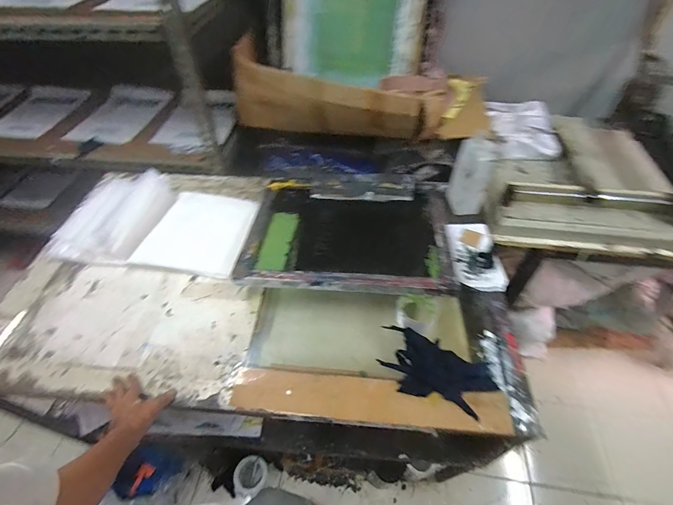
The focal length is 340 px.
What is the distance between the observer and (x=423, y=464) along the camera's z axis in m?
1.12

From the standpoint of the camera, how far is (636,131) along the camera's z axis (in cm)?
109.6

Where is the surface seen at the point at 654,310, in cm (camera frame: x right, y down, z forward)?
(123.3, 22.5, 130.8)

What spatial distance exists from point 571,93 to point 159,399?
1.64 m

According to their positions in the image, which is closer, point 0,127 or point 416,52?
point 416,52

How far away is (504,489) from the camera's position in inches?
45.34

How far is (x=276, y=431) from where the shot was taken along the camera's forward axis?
911 mm

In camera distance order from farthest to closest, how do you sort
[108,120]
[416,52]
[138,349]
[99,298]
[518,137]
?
1. [108,120]
2. [518,137]
3. [416,52]
4. [99,298]
5. [138,349]

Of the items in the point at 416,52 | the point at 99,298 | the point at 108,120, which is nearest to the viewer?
the point at 99,298

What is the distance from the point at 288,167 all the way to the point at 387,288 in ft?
2.47

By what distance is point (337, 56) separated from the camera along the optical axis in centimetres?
98.8

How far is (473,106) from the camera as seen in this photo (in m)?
1.09

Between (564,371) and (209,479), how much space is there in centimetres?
154.9

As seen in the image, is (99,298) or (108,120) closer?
(99,298)

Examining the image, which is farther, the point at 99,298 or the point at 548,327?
the point at 548,327

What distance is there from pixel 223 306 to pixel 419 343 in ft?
1.48

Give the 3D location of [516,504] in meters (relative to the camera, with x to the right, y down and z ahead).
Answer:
(0.606, 0.851, 1.137)

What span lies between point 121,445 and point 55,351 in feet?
1.18

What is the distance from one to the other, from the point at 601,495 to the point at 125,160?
1961mm

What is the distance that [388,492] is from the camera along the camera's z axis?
3.865 ft

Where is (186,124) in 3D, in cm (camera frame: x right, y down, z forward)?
(-53.6, -46.0, 120.7)

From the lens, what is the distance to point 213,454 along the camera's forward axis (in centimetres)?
121.6

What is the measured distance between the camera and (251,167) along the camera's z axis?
1.23 meters
